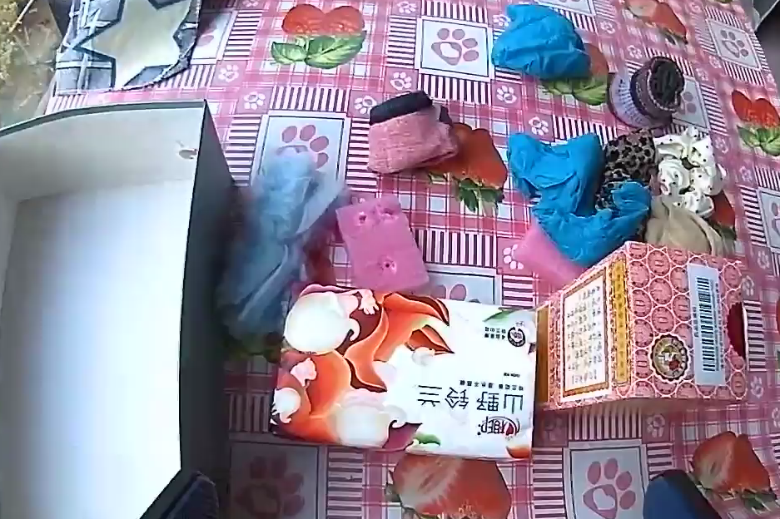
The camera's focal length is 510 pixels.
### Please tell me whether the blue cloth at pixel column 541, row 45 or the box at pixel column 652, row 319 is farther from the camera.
blue cloth

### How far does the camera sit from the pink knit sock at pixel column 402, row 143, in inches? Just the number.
13.8

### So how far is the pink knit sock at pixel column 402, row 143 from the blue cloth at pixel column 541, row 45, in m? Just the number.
0.156

